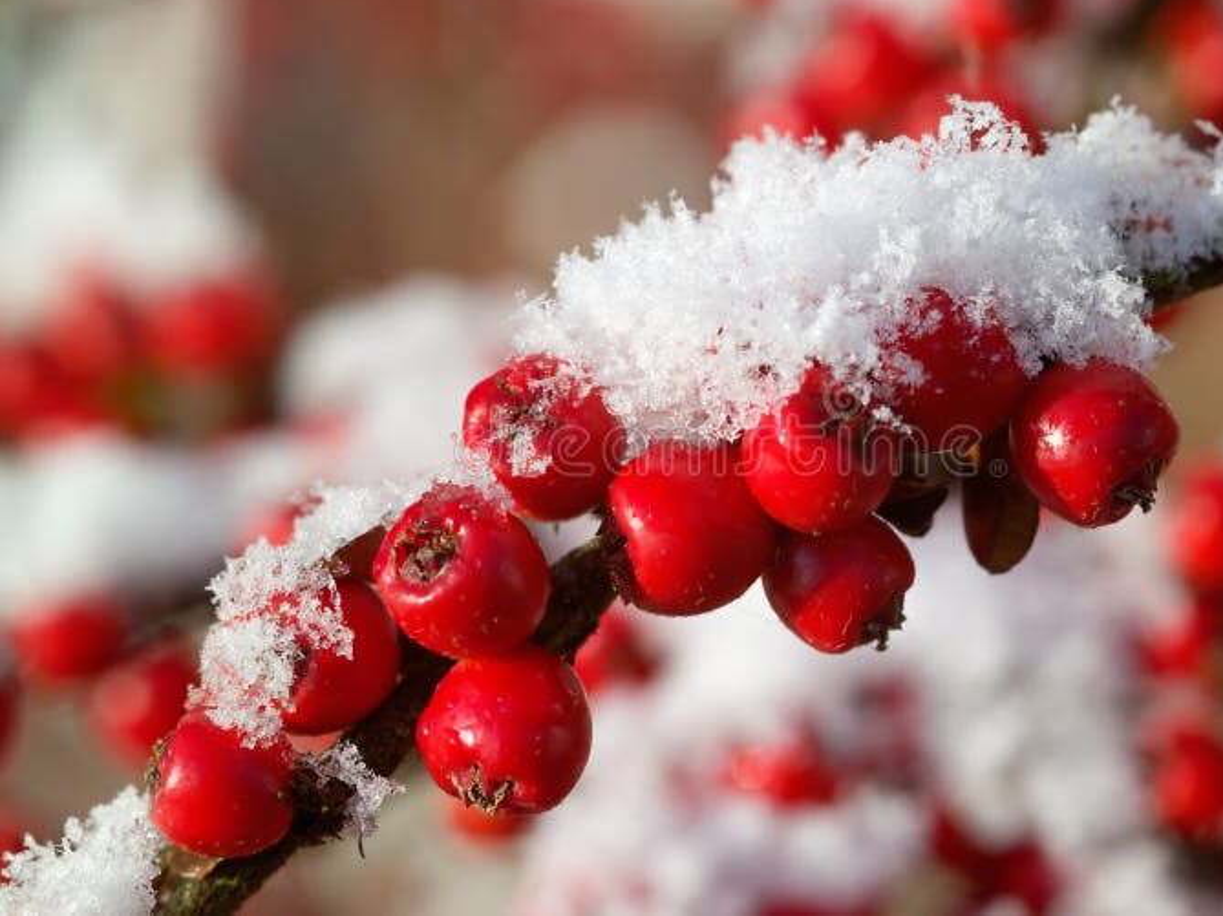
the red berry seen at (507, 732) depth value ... 0.080 meters
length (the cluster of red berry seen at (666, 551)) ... 0.042 meters
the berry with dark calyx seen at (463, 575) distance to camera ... 0.078 meters
